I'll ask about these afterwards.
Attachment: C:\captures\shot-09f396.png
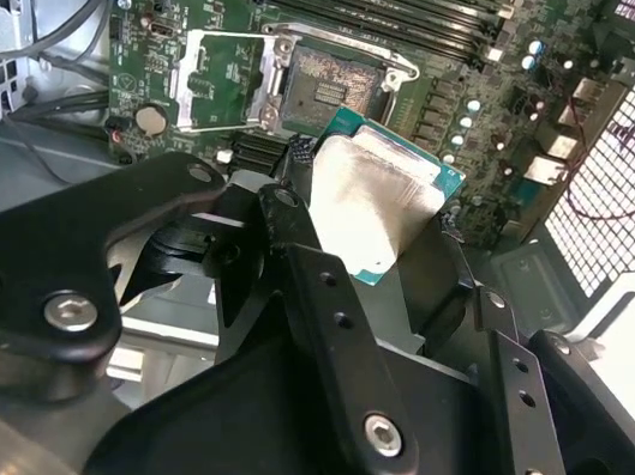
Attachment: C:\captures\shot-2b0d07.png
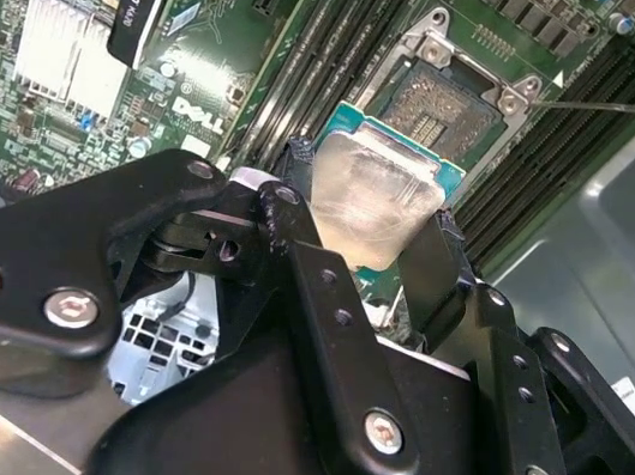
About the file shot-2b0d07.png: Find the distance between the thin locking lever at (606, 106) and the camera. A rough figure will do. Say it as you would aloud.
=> twenty-two centimetres
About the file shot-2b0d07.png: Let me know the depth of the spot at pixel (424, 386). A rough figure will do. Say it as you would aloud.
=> eight centimetres
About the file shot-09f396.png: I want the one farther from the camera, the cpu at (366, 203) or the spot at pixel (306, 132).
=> the spot at pixel (306, 132)
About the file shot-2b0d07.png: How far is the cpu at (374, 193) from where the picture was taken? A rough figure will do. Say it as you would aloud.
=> fourteen centimetres
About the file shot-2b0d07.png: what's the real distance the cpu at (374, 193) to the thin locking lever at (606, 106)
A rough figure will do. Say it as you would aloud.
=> fifteen centimetres
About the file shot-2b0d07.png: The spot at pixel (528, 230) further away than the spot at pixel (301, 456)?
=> yes
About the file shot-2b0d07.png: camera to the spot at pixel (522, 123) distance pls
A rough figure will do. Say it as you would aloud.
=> twenty-three centimetres
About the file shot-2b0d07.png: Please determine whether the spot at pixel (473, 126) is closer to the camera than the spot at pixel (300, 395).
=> no
